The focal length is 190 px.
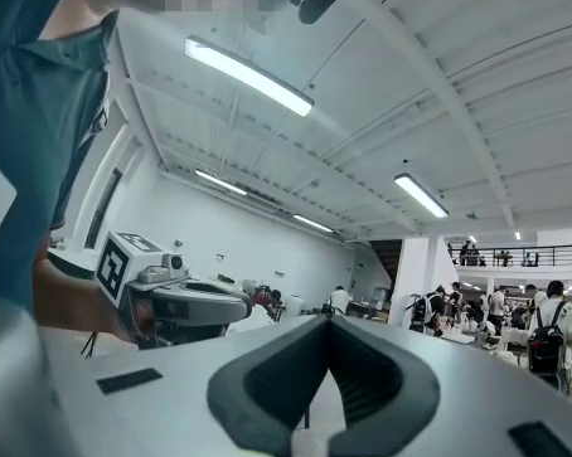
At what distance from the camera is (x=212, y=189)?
14.790 ft

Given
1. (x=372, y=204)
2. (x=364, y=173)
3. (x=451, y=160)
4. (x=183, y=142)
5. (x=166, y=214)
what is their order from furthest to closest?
(x=166, y=214)
(x=183, y=142)
(x=372, y=204)
(x=364, y=173)
(x=451, y=160)

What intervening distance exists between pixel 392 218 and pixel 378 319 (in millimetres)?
2228

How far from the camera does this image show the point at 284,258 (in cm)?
479.1

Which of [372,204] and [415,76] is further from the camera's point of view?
[372,204]

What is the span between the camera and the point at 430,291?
275.0 cm

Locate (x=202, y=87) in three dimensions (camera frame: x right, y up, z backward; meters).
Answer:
(-1.063, 1.626, -1.945)

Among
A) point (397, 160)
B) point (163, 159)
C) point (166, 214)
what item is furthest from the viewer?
point (166, 214)

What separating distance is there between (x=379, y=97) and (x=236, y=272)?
4506mm

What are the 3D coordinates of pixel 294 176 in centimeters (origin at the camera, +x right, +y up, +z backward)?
(13.1, 93.4, -340.3)

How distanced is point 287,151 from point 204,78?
1.33 meters

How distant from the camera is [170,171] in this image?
14.338ft

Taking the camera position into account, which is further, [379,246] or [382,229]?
[379,246]

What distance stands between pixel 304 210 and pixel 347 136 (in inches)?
95.54

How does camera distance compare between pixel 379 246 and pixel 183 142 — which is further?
pixel 379 246

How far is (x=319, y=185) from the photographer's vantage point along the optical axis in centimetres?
335.9

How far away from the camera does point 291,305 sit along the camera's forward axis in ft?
17.05

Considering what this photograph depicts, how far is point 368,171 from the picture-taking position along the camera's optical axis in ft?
7.98

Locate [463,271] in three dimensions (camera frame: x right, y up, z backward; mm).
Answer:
(5733, -1491, -4493)

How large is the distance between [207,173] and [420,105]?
394.6 cm

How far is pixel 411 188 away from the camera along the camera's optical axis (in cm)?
185.2

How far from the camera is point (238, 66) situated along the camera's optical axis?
1183 millimetres

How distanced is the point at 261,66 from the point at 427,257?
3.95 meters
